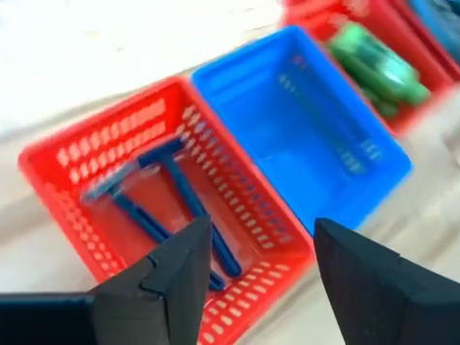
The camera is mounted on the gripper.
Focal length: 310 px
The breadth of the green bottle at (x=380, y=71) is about 4.8 cm.
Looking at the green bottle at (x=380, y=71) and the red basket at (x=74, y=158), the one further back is the green bottle.
